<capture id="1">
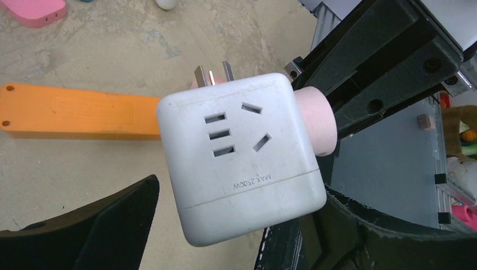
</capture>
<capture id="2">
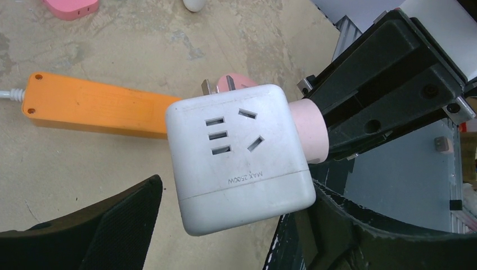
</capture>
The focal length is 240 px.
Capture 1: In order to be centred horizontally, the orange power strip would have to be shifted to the right.
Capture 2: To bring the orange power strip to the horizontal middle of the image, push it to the right.
